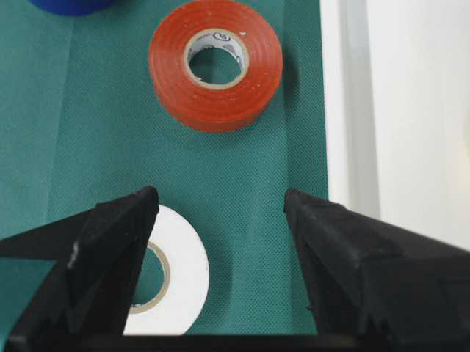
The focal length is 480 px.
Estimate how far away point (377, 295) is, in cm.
8.6
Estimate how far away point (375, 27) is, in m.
0.29
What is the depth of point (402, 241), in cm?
9.8
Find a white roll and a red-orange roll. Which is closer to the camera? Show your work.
White roll: at (170, 313), depth: about 23.4 cm
Red-orange roll: at (225, 25), depth: about 26.6 cm
Depths: 23.4 < 26.6
Answer: white roll
